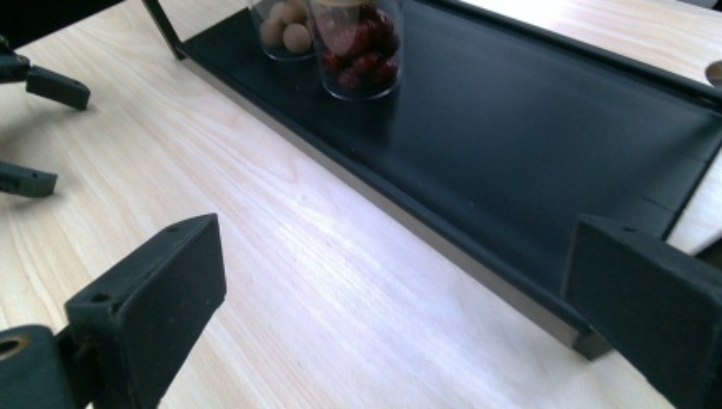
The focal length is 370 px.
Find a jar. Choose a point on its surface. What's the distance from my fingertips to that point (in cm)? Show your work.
Where the fingertips would meet: pixel (389, 225), depth ≈ 11.2 cm
Jar: pixel (356, 26), depth ≈ 23.2 cm
Forward = object depth - fingertip depth = 23.2 - 11.2 = 12.0 cm
Right of the fingertips ≈ -1.1 cm
Down from the fingertips ≈ -11.8 cm
Total distance = √(forward² + right² + down²) = √(12.0² + (-1.1)² + (-11.8)²) = 16.9 cm
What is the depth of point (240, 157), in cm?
26.6
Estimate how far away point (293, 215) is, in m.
0.233
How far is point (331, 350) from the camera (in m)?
0.183
